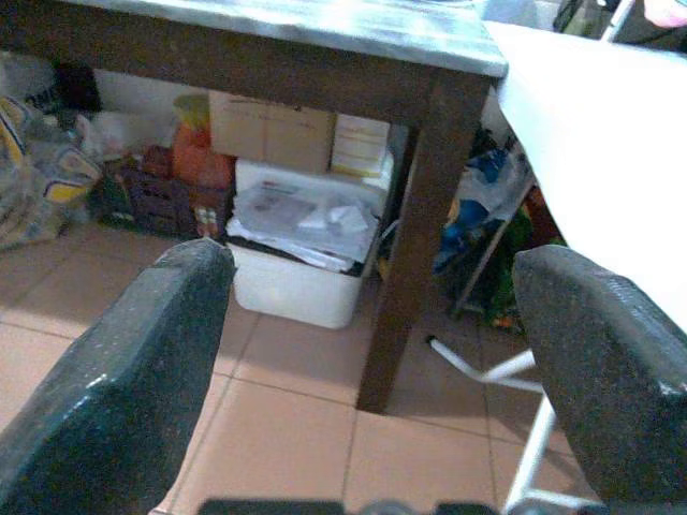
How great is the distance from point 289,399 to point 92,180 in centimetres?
76.5

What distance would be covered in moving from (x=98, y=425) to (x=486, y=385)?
1051 mm

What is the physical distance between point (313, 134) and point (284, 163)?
11.0 cm

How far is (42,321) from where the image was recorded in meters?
0.978

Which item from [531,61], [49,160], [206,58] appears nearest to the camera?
[531,61]

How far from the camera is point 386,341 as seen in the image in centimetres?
78.3

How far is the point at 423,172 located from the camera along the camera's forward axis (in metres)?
0.571

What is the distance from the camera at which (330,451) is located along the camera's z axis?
83.9 centimetres

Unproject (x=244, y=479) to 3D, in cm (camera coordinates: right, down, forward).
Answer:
(-17.9, 41.5, 78.2)

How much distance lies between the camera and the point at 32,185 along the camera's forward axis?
3.426ft

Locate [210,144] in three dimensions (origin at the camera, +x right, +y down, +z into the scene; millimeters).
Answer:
(-335, -266, 1101)

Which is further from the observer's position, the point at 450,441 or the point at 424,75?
the point at 450,441

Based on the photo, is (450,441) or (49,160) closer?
(450,441)

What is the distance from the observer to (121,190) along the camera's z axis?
1.215 m

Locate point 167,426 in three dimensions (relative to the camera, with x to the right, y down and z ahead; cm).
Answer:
(-2.8, 2.8, 6.8)

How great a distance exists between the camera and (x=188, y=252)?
8.5cm

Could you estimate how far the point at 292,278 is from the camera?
972mm

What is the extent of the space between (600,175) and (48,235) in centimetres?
132.4

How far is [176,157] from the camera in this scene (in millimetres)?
1158

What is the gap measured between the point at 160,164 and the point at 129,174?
0.093 metres

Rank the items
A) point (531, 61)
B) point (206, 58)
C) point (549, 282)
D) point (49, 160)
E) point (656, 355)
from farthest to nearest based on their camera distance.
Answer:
point (49, 160) → point (206, 58) → point (531, 61) → point (549, 282) → point (656, 355)

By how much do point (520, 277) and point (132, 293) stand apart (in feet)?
0.273

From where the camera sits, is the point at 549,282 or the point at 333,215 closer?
the point at 549,282
